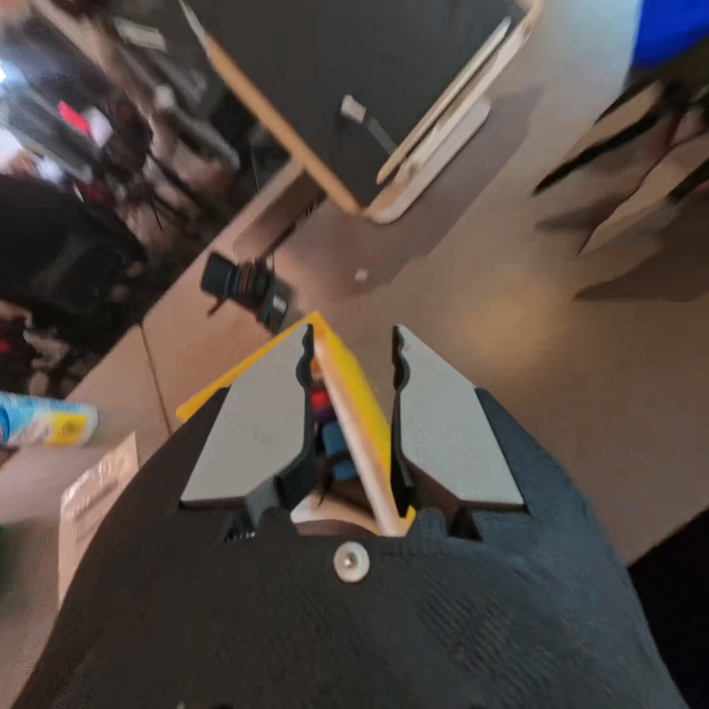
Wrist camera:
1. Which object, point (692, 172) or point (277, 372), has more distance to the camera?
point (692, 172)
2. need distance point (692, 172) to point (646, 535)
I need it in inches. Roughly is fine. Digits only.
10
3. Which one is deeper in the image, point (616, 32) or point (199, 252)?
point (199, 252)
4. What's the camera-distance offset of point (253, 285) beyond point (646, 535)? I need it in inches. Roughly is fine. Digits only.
9
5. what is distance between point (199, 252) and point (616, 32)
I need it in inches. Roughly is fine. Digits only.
88
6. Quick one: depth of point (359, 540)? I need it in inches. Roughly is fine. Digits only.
2
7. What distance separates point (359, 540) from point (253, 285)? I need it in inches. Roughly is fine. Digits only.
18
